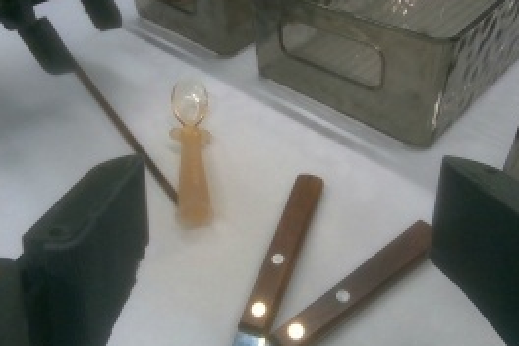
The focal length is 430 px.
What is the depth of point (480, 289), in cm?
8.2
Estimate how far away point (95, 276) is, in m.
0.072
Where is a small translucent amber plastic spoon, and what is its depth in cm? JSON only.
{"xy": [189, 205], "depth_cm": 24.2}
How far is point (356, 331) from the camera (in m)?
0.189
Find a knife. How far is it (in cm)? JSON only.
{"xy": [398, 258], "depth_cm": 20.1}
